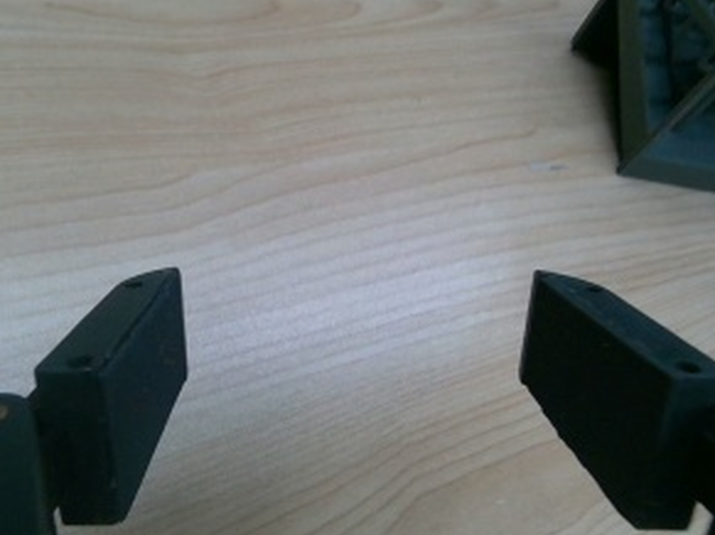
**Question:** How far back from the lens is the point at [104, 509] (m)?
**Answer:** 0.069 m.

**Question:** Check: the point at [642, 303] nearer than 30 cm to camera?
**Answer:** Yes.

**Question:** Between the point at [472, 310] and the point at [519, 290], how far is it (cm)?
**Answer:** 2.2 cm.

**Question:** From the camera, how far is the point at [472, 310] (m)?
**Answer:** 0.187 m.

